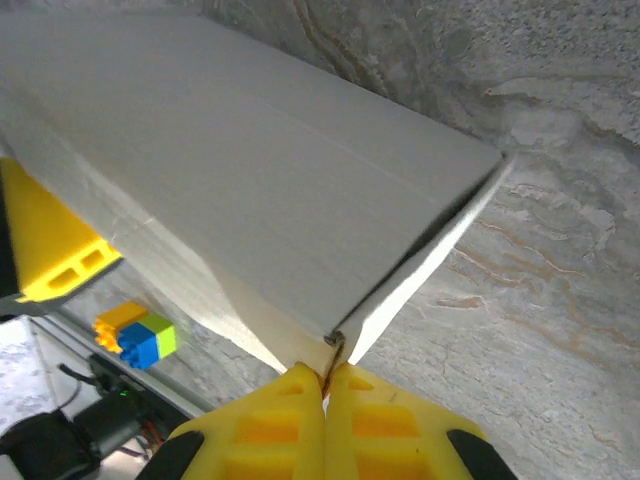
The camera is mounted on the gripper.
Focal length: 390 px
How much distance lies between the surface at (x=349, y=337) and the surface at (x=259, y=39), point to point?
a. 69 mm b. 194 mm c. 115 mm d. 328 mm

b. 194 mm

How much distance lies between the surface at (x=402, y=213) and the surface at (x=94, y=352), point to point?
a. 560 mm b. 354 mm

a. 560 mm

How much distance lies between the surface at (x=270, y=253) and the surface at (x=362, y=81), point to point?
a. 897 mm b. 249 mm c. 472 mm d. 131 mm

d. 131 mm

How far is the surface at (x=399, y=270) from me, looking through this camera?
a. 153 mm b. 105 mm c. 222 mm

b. 105 mm

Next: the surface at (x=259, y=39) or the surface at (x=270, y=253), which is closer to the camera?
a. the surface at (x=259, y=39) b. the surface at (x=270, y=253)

b. the surface at (x=270, y=253)

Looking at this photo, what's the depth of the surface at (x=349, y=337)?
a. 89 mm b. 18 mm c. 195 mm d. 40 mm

a. 89 mm

